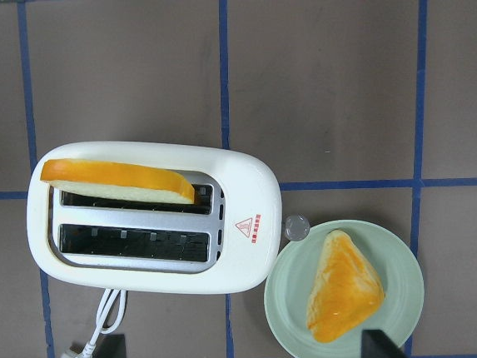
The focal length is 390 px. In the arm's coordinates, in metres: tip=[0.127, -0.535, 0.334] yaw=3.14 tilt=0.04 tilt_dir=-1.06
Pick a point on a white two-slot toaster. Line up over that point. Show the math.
White two-slot toaster: pixel (215, 246)
Spot straight below the gripper: (230, 251)
Gap right in the image ~ -0.014 m
Gap up in the image ~ 0.005 m
Image right, in the arm's axes = (cos(yaw), sin(yaw)) = (cos(3.14), sin(3.14)) = (-1.000, 0.002)
Image up, in the arm's axes = (-sin(yaw), cos(yaw)) = (-0.002, -1.000)
Move = gap right * image right + gap up * image up = -0.014 * (-1.000, 0.002) + 0.005 * (-0.002, -1.000) = (0.014, -0.005) m
New position = tip + move = (0.127, -0.535) + (0.014, -0.005) = (0.141, -0.540) m
Distance to move = sqrt(0.014**2 + (-0.005)**2) = 0.015 m
Lined up to begin with (within 0.02 m)? 0.015 < 0.02, so yes
